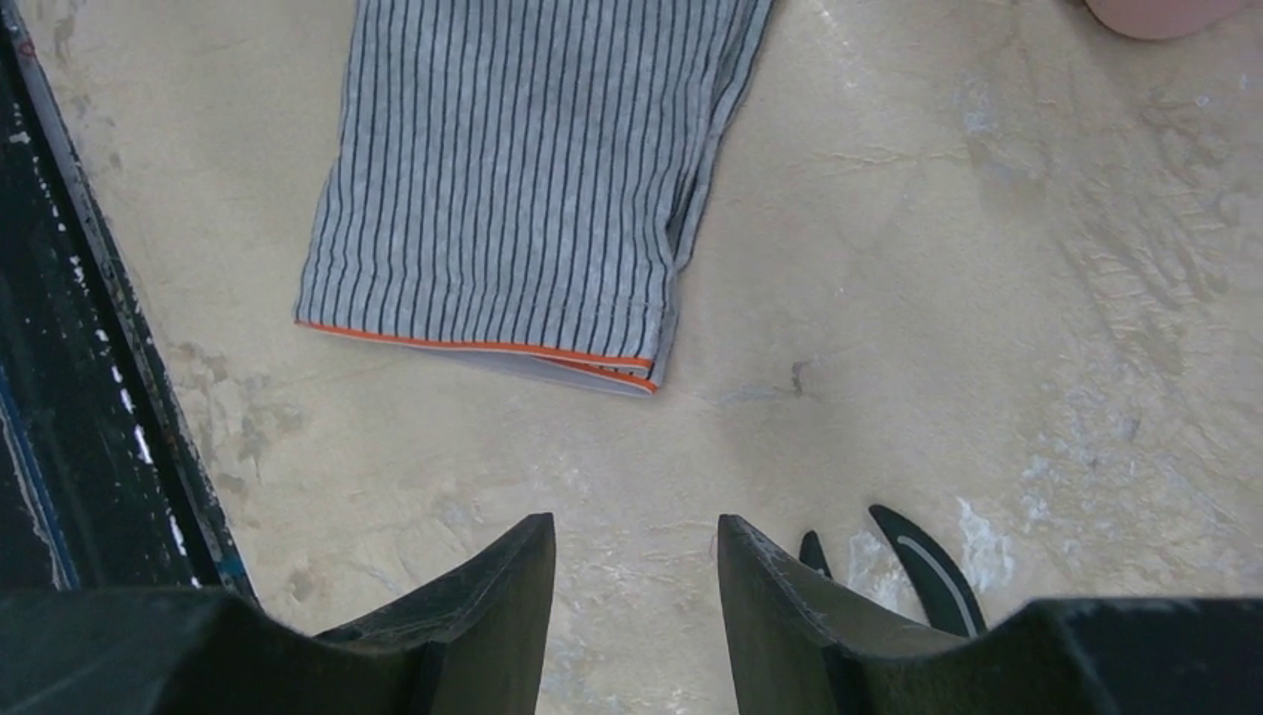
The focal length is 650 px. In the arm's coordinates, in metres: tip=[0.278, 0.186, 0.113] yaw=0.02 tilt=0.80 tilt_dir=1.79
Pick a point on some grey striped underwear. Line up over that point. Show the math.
Grey striped underwear: pixel (536, 110)
Spot straight below the gripper: (687, 470)
Gap right in the image ~ -0.061 m
Gap up in the image ~ 0.146 m
Image right, in the arm's axes = (cos(yaw), sin(yaw)) = (cos(0.02), sin(0.02)) = (1.000, 0.020)
Image up, in the arm's axes = (-sin(yaw), cos(yaw)) = (-0.020, 1.000)
Move = gap right * image right + gap up * image up = -0.061 * (1.000, 0.020) + 0.146 * (-0.020, 1.000) = (-0.064, 0.145) m
New position = tip + move = (0.278, 0.186) + (-0.064, 0.145) = (0.214, 0.331) m
Length of the move = sqrt((-0.064)**2 + 0.145**2) = 0.158 m
Lined up before moving (within 0.02 m)? 0.158 >= 0.02, so no
